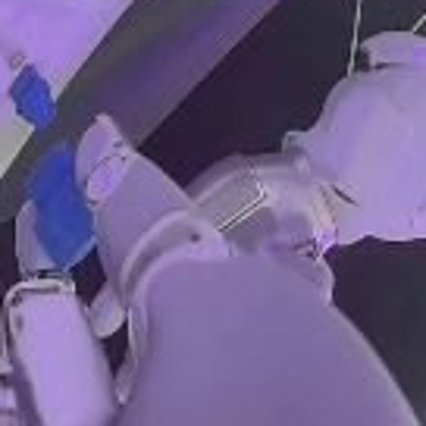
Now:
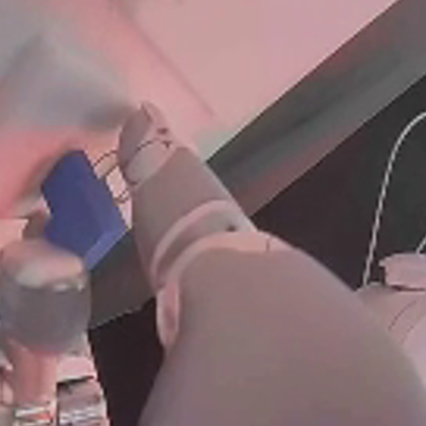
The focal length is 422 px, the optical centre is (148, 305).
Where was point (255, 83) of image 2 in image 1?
out of view
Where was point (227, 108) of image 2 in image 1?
out of view
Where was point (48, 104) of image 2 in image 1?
out of view
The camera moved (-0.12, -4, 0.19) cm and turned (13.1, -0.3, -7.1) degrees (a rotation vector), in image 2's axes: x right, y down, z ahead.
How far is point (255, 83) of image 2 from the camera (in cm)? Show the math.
Match in image 1: out of view, so can't triangulate
Depth ≈ 16.8 cm
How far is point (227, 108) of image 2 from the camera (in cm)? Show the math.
Match in image 1: out of view, so can't triangulate
Depth ≈ 17.4 cm
